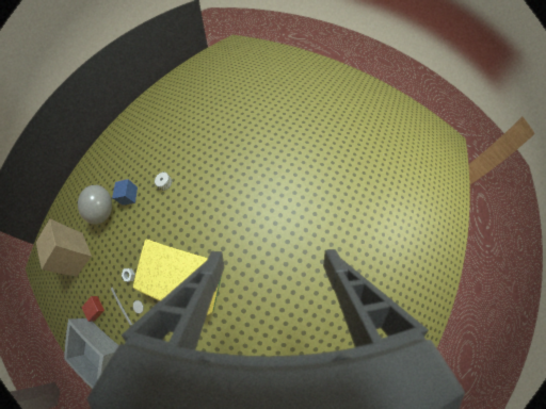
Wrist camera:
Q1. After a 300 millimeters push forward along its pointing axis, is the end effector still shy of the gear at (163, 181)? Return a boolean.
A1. false

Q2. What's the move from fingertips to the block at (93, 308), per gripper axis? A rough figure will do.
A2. Estimate: 297 millimeters to the left, 158 millimeters down and 52 millimeters forward.

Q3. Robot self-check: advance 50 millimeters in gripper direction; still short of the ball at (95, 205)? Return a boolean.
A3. true

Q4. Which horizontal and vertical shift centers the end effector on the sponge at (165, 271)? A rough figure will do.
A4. Jog 135 millimeters to the left and 77 millimeters down.

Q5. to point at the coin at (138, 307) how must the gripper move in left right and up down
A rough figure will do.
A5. The offset is 206 millimeters to the left and 151 millimeters down.

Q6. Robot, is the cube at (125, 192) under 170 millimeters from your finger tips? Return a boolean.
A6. false

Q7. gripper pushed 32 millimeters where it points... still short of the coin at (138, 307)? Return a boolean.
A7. true

